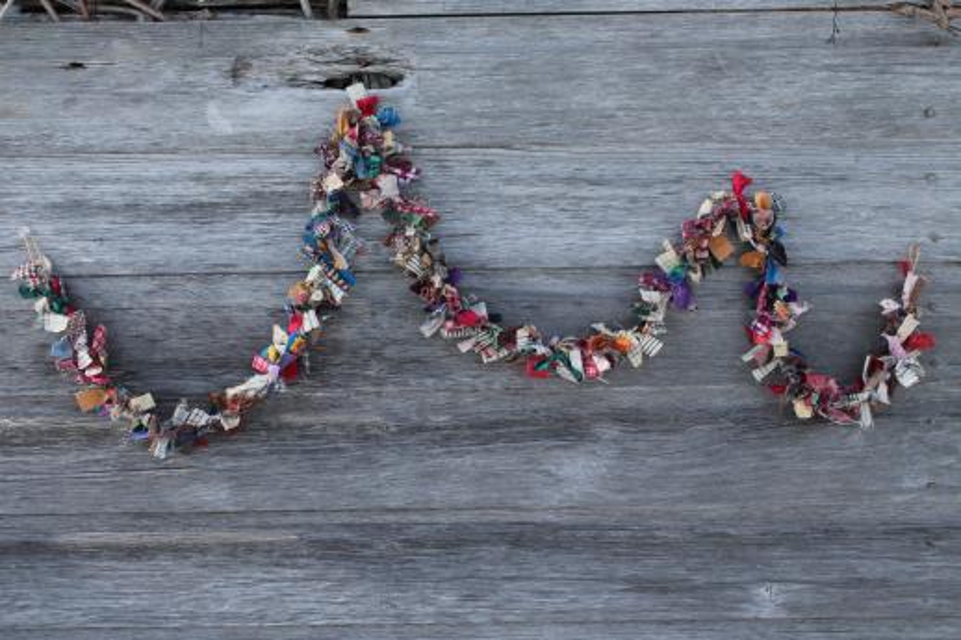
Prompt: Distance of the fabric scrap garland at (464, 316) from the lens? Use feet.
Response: 6.1 ft

